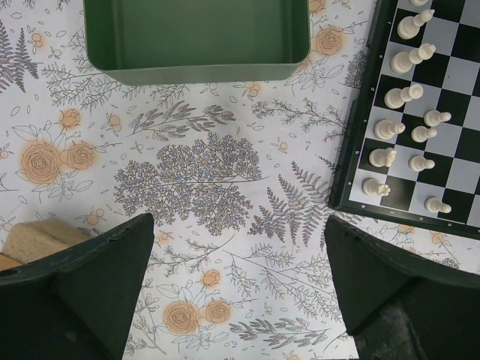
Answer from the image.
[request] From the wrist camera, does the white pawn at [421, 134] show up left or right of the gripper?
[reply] right
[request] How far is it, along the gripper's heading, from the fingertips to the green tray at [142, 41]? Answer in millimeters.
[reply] 212
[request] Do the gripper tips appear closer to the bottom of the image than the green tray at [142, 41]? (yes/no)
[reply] Yes
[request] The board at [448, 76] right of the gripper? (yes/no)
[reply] Yes
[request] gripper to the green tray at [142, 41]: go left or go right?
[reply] left
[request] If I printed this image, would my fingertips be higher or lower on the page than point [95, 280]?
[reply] Higher
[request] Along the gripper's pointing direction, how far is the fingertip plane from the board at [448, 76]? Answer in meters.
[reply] 0.185
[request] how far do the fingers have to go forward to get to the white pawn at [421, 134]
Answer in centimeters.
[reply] 13.9
